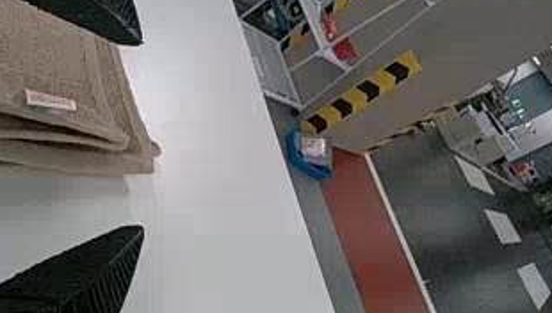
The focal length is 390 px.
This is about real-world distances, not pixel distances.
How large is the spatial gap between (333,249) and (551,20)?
5.608ft

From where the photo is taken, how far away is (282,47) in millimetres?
2609

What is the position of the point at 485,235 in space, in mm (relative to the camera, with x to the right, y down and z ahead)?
(2809, 1062, 5116)

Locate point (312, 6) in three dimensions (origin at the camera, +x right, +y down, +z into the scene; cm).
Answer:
(21.2, -87.1, 217.9)

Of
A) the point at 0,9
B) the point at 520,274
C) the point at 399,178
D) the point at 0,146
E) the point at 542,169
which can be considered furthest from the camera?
the point at 542,169

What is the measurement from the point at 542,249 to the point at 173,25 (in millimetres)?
10433

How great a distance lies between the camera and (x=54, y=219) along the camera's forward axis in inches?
9.77

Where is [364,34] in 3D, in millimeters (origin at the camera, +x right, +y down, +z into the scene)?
(514, -712, 2194)

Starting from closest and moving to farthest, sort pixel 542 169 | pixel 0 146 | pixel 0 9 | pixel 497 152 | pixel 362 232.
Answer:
pixel 0 146 < pixel 0 9 < pixel 362 232 < pixel 497 152 < pixel 542 169

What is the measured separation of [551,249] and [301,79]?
1022.3 cm

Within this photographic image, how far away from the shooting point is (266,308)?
343 mm

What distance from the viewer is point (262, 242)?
0.383m

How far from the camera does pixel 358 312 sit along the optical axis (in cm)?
194.8

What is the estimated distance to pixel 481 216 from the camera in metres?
5.533

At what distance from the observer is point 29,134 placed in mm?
226

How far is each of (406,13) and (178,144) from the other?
2.029 m

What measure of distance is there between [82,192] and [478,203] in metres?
6.380

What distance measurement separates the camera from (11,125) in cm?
22.1

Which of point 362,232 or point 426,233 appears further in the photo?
point 426,233

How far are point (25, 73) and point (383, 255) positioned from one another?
97.43 inches

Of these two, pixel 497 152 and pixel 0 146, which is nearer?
pixel 0 146

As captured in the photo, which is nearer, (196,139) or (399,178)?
(196,139)

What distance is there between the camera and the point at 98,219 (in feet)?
0.889
